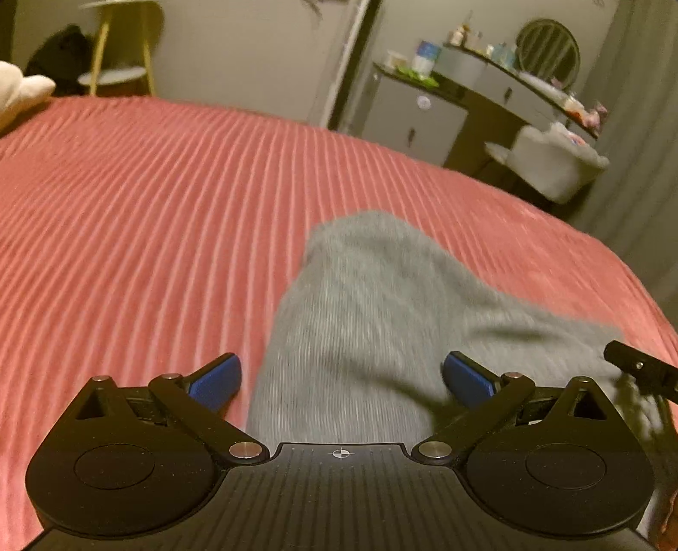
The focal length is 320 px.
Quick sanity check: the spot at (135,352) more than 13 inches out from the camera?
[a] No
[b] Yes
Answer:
a
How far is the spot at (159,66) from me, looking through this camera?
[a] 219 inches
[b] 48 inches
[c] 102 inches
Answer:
b
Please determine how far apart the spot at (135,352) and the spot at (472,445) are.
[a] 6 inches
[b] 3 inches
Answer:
a
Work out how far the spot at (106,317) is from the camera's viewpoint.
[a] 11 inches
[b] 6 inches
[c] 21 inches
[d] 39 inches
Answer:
b
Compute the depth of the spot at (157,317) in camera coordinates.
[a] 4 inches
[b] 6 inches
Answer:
b
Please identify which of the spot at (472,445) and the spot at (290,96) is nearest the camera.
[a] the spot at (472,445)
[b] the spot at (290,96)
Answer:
a
